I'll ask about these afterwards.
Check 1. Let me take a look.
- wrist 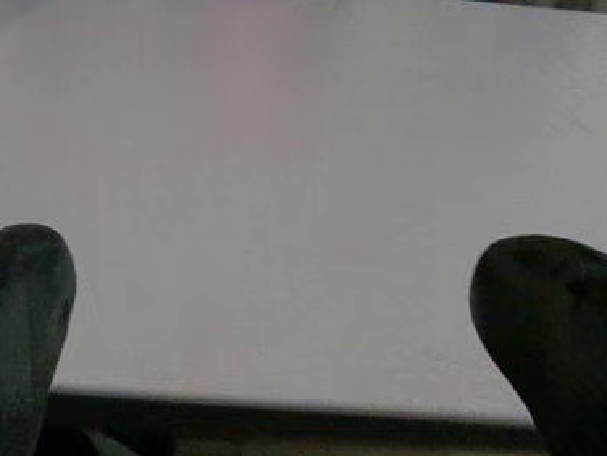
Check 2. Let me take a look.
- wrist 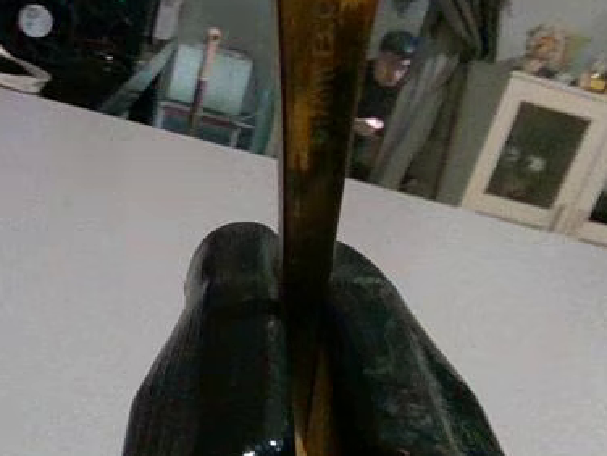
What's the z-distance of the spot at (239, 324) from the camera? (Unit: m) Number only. 0.070
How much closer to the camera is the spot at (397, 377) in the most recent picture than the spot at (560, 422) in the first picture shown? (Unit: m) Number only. 0.021
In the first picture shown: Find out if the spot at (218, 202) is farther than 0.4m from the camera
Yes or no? No
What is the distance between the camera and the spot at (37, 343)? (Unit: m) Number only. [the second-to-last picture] 0.084
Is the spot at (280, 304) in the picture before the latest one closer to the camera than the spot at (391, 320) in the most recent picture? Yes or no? No
